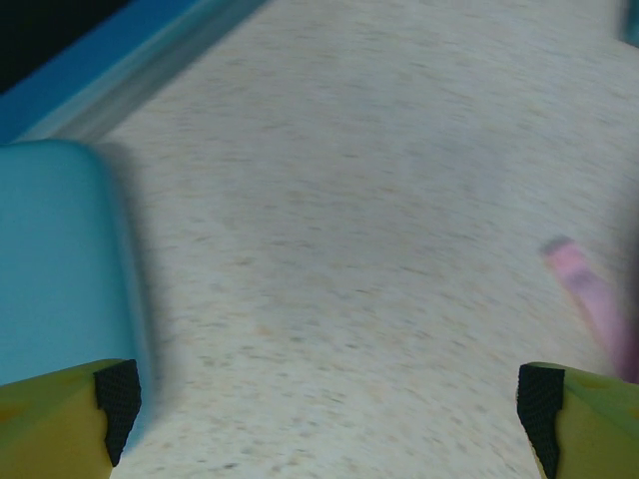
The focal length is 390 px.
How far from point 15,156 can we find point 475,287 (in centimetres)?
29.0

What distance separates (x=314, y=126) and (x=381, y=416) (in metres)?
0.202

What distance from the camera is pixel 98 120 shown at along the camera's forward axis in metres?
0.267

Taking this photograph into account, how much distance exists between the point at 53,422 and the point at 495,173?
0.302 m

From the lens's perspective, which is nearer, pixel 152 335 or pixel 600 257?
pixel 152 335

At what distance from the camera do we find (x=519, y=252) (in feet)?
0.914

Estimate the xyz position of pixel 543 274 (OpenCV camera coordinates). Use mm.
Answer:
(161, 26, 277)

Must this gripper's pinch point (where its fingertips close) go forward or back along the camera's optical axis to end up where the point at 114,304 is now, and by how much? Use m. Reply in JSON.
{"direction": "forward", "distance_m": 0.111}

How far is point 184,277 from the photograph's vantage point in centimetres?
24.5

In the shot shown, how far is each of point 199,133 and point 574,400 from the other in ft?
0.860

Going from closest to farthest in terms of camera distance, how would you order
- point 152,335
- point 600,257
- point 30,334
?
point 30,334
point 152,335
point 600,257

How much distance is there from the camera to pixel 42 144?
0.707 ft

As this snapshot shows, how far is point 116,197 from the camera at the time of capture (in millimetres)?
227

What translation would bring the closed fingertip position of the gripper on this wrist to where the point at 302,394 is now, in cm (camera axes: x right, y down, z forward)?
(-1.2, 6.0, 14.2)

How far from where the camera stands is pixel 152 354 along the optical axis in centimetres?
23.0

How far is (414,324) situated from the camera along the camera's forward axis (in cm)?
25.5

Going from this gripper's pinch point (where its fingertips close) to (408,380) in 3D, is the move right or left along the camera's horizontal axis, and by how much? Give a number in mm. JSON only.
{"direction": "right", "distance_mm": 55}

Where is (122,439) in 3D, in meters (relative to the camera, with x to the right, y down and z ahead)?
(-0.045, 0.046, 0.089)

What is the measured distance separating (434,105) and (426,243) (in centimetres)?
11.4

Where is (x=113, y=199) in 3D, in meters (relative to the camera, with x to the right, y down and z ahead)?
(-0.119, -0.023, 0.223)

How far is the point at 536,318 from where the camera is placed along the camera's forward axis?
26.7 cm

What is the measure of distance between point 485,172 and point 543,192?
0.048m

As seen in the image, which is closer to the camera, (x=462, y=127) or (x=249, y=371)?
(x=249, y=371)

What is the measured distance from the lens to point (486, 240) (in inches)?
10.95

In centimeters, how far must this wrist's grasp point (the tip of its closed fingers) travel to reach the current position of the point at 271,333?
15.5

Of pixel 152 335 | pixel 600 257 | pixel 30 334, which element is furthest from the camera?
pixel 600 257

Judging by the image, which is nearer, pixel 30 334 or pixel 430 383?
pixel 30 334
